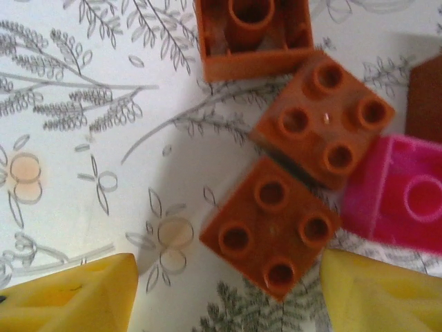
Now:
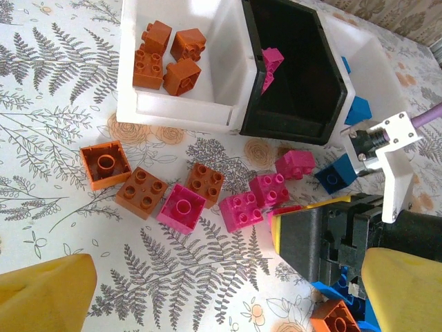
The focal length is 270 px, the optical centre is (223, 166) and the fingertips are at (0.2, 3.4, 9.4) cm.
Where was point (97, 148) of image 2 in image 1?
out of view
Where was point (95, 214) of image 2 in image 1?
[211, 133]
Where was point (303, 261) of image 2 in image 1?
out of view
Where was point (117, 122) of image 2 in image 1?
out of view
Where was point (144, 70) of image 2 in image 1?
out of view
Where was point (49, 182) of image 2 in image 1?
[118, 49]
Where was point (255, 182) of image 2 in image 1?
out of view
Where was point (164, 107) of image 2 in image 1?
out of view
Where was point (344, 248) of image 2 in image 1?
out of view
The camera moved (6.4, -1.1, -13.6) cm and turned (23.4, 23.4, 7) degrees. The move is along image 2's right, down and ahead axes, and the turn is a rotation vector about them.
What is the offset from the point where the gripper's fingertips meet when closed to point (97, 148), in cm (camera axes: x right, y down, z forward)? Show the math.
In image 1: out of view, so can't triangulate
Depth: about 22.1 cm
Right of the camera = (x - centre x) * depth / focal length = (97 - 223) * 22.1 / 270 = -10.3 cm
Down from the camera = (y - centre y) * depth / focal length = (148 - 166) * 22.1 / 270 = -1.5 cm
Offset = (right, down, depth) - fingertips = (-10.3, -1.5, 22.1) - (0.2, 3.4, 9.4) = (-10.5, -4.9, 12.7) cm
If I closed now, would that point be between the fingertips? no
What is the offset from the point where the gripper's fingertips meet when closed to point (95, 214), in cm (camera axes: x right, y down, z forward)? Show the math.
In image 1: (211, 133)
Lens distortion: small
With the camera's turn undone = (211, 133) rotated by (-23.4, -23.4, -7) degrees = (90, 260)
Parallax in y = 260 - 214 = 46 px
Pixels from centre = 260 - 166 = 94 px
Depth = (focal length * move down - pixels from centre * move ahead) / parallax = (270 * (-1.1) - 94 * (-13.6)) / 46 = (-297 - (-1278.4)) / 46 = 981.4 / 46 = 21.3 cm
Right of the camera = (x - centre x) * depth / focal length = (95 - 223) * 21.3 / 270 = -10.1 cm
Down from the camera = (y - centre y) * depth / focal length = (214 - 166) * 21.3 / 270 = 3.8 cm
Offset = (right, down, depth) - fingertips = (-10.1, 3.8, 21.3) - (0.2, 3.4, 9.4) = (-10.3, 0.4, 11.9) cm
If I closed now, would that point be between the fingertips? no
